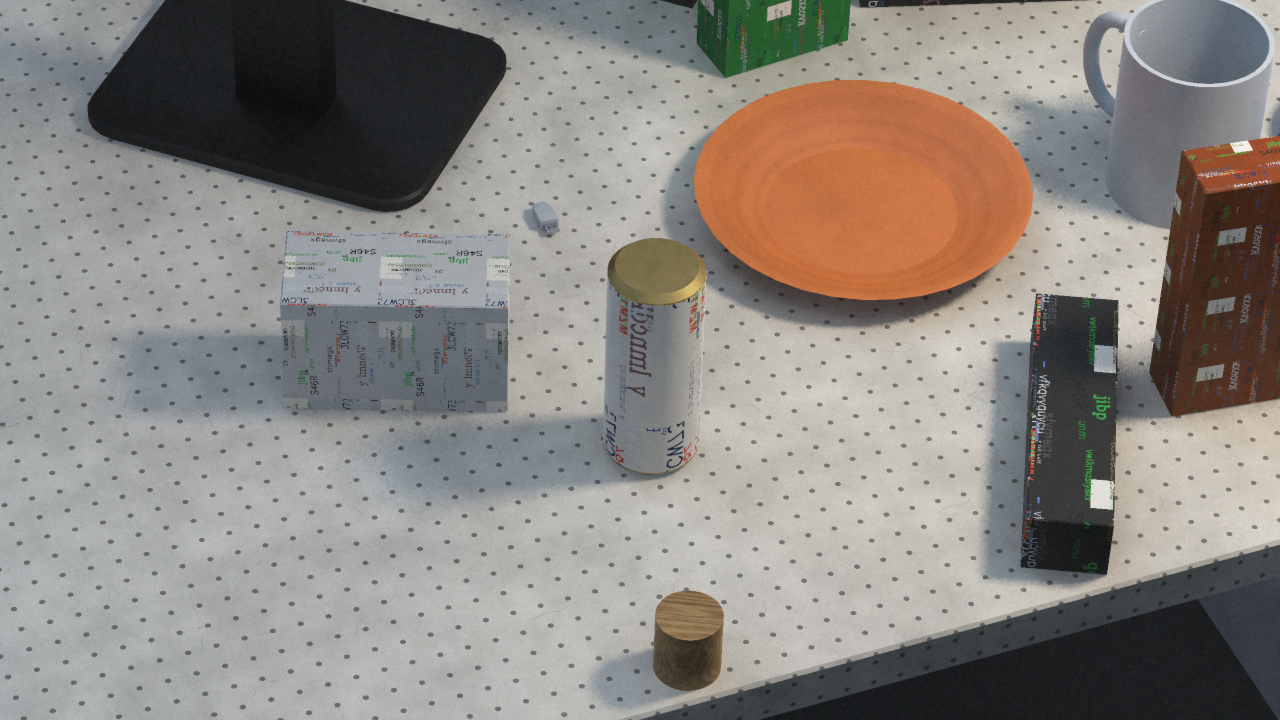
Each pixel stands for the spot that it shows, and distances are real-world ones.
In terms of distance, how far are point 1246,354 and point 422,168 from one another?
502 mm

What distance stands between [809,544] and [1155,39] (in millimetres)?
412

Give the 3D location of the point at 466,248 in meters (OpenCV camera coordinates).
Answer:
(-0.096, -0.062, 2.307)

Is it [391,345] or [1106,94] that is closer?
[391,345]

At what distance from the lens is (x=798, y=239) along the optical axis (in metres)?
2.434

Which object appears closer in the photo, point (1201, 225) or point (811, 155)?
point (1201, 225)

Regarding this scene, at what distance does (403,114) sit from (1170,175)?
1.508 ft

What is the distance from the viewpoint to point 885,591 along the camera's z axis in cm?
223.1

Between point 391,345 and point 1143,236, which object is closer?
point 391,345

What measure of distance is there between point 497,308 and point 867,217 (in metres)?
0.282

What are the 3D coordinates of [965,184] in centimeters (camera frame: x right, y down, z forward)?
(19.3, -10.4, 246.9)

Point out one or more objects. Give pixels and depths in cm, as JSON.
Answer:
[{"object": "can", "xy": [653, 355], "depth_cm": 222.7}, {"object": "box", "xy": [1070, 435], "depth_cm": 226.8}]

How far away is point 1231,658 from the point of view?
348.8 cm

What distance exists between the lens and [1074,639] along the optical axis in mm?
3500

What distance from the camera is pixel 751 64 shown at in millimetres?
2551

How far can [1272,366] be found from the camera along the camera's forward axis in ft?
7.642

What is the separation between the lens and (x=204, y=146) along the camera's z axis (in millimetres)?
2474

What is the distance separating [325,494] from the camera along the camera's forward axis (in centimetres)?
227.5
